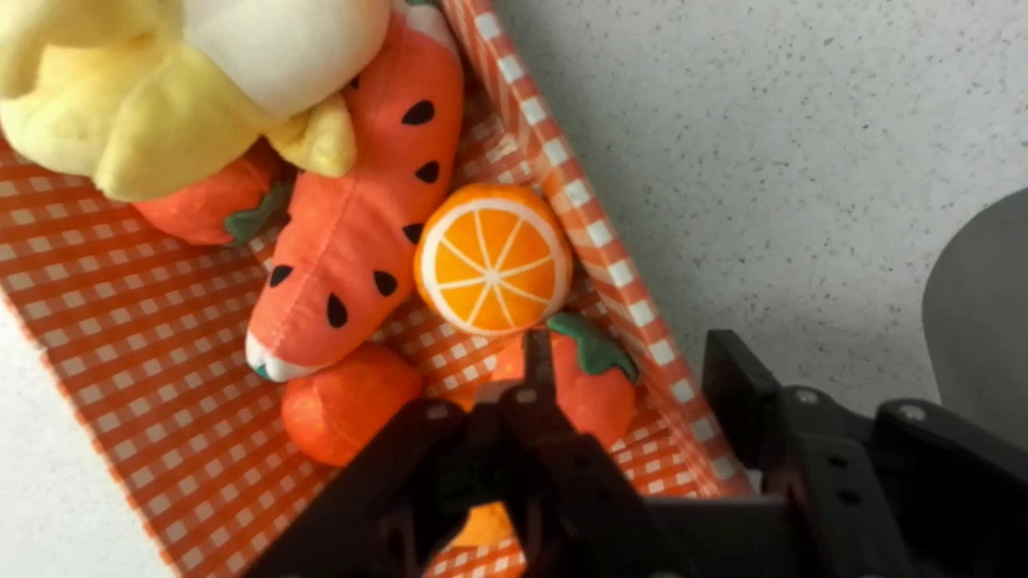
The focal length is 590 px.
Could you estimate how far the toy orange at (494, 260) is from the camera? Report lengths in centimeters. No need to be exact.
20 centimeters
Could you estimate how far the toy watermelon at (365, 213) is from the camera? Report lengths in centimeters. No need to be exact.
20 centimeters
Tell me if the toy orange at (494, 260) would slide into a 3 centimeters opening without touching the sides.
No
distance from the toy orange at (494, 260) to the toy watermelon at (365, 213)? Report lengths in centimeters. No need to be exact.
5 centimeters
